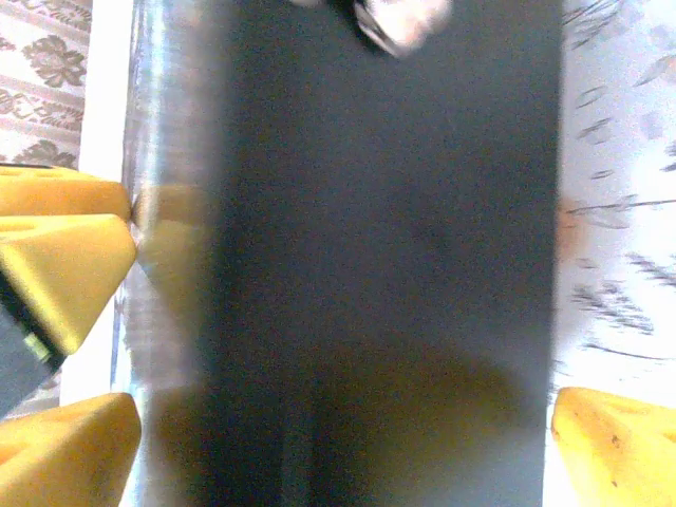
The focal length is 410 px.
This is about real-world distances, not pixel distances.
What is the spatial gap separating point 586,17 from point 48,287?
0.185 m

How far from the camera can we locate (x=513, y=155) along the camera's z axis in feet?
0.468

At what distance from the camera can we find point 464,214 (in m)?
0.139

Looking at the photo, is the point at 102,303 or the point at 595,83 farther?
the point at 595,83

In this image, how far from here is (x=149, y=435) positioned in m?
0.108

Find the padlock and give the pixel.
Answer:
(401, 19)

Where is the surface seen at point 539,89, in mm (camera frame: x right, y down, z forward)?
(70, -58, 144)

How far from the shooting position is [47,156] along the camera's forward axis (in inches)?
21.75

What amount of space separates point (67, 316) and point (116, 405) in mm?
32

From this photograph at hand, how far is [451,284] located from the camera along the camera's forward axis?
0.137 metres

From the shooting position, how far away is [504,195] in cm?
14.1

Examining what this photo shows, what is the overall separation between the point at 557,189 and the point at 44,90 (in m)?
0.652

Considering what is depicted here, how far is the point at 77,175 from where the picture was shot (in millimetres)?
162

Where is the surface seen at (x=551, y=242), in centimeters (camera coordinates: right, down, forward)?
(7.4, -0.4, 14.4)

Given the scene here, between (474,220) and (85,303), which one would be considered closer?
(85,303)

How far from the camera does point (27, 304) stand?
0.097 m

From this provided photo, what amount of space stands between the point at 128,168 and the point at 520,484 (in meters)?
0.413
